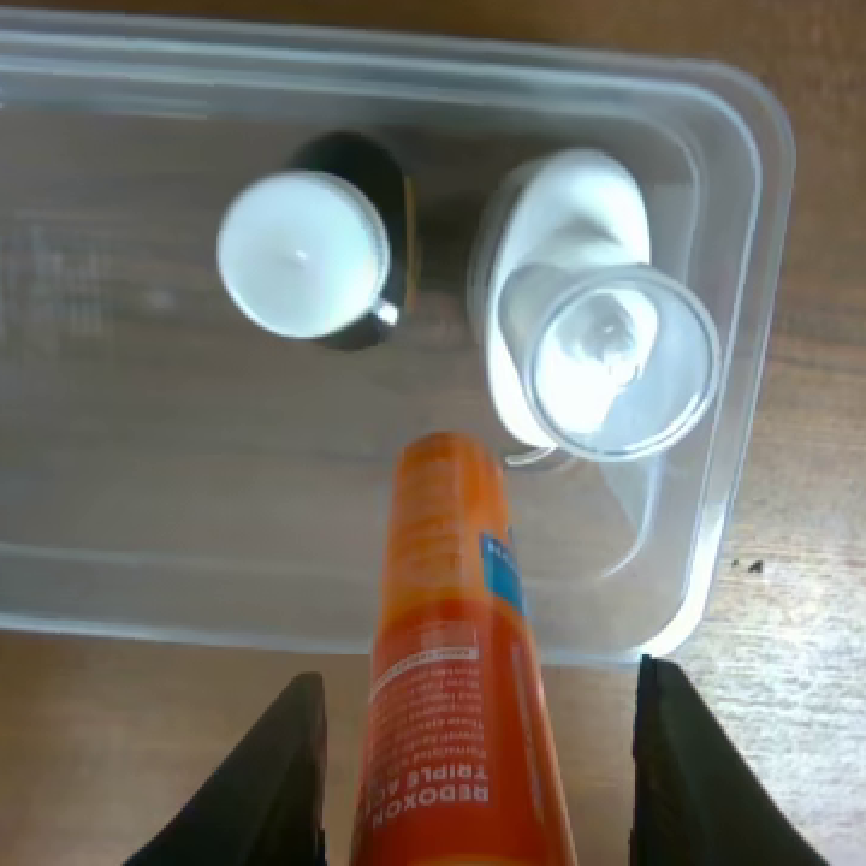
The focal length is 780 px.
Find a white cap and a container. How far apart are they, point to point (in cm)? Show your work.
White cap: pixel (304, 253), depth ≈ 14.1 cm
Container: pixel (3, 436), depth ≈ 27.8 cm
Difference across the image ≈ 13.6 cm
Depth difference = 27.8 - 14.1 = 13.7 cm
Distance = √(difference across the image² + depth difference²) = √(13.6² + 13.7²) = 19.3 cm
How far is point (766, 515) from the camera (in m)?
0.280
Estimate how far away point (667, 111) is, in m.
0.161
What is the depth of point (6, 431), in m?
0.277
